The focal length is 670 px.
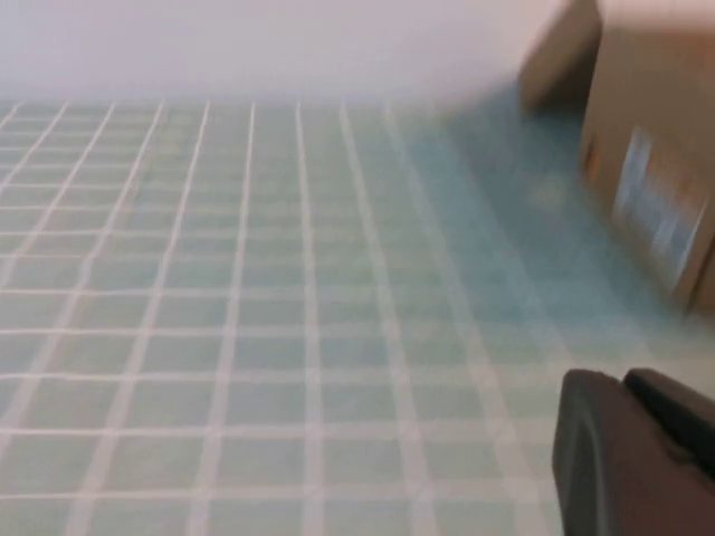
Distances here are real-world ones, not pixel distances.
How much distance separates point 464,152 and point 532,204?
110 mm

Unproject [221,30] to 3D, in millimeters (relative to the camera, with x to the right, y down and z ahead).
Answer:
(-126, -237, 653)

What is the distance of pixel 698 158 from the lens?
0.42 m

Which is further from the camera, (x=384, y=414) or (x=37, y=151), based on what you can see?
(x=37, y=151)

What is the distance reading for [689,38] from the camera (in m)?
0.54

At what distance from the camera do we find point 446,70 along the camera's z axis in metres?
0.70

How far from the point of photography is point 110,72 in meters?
0.66

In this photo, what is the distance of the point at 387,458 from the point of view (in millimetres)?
311

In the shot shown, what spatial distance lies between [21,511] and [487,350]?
0.24m

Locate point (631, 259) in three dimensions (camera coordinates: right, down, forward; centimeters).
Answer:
(19.2, -1.2, 46.9)

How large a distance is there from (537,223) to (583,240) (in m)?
0.04

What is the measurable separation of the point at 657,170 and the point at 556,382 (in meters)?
0.20

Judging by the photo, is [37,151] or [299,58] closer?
[37,151]

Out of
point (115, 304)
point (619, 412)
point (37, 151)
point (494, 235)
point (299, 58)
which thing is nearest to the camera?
point (619, 412)

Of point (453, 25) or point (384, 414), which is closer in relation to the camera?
point (384, 414)

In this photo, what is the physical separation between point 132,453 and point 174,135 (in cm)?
38.0

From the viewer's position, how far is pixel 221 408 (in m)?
0.33

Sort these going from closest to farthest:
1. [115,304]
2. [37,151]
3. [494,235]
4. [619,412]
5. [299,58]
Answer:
[619,412] < [115,304] < [494,235] < [37,151] < [299,58]

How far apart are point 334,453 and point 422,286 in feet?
0.49

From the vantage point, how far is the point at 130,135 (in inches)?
24.03

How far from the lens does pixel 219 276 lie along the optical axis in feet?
1.40

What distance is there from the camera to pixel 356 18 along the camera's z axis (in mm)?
663

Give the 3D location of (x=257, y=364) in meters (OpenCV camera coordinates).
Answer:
(-0.051, 0.047, 0.359)
